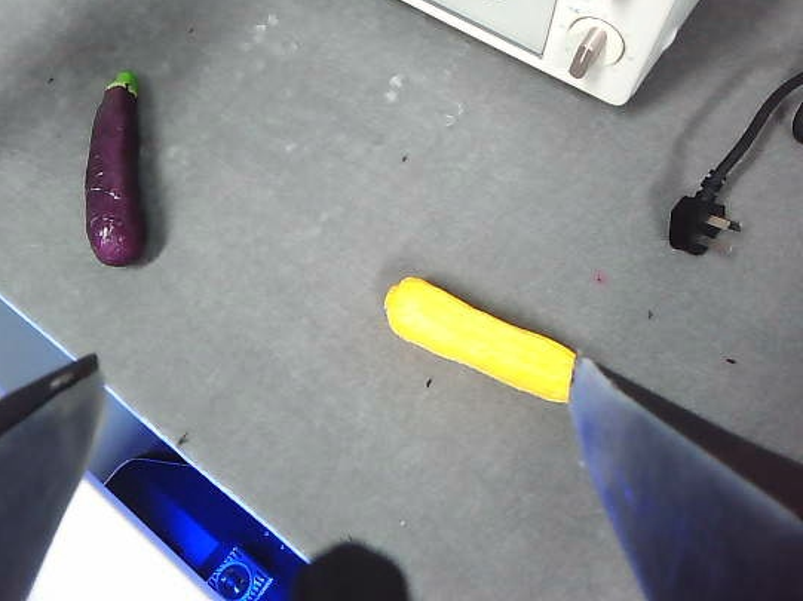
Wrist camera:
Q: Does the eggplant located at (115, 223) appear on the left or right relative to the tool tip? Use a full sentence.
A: Compared with the jaws, the eggplant located at (115, 223) is off to the left.
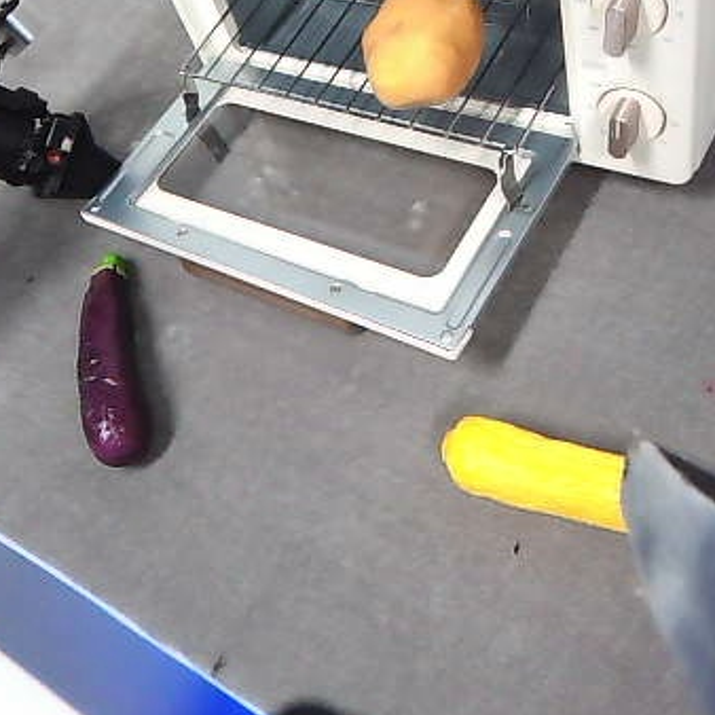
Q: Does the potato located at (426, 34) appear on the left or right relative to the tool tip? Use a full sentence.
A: Compared with the jaws, the potato located at (426, 34) is off to the right.
